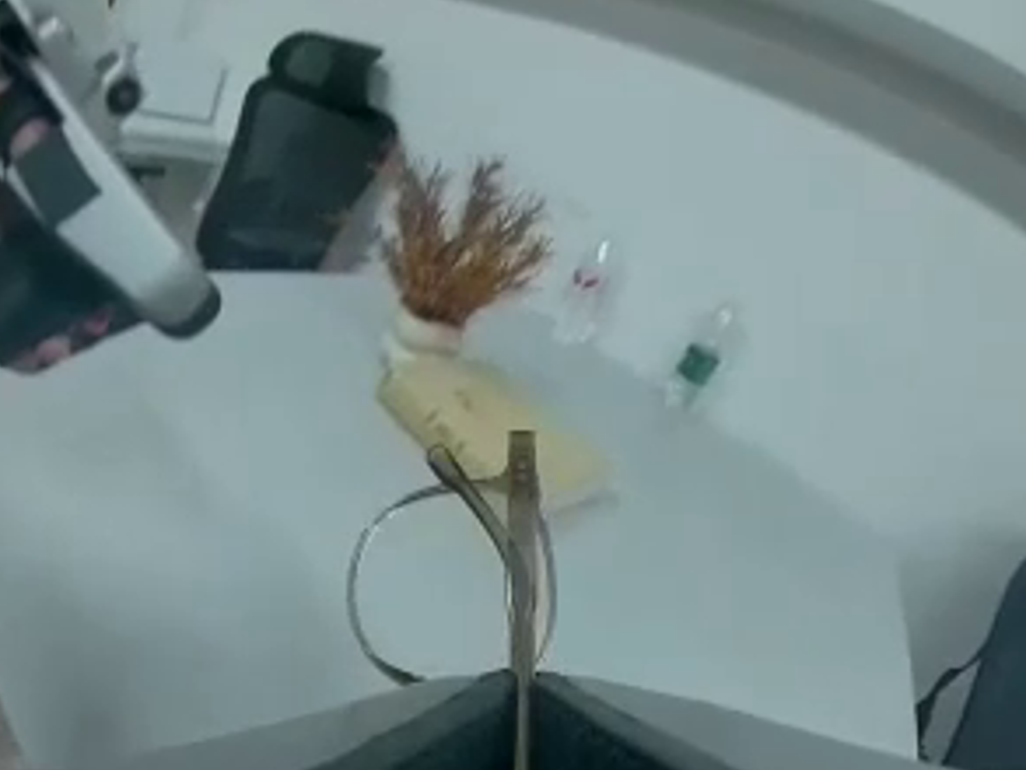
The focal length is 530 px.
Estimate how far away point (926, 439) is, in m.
0.790
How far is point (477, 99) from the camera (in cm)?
109.2
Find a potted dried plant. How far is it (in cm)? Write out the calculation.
Location: (453, 264)
Edge pixels: (384, 261), (551, 249)
Apparent size = √((551 - 384)² + (261 - 249)²) = 167 px
Real size ≈ 18.8 cm
Distance from the camera = focal length × real size / apparent size = 530 × 18.8 / 167 = 59.7 cm
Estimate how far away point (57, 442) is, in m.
0.322
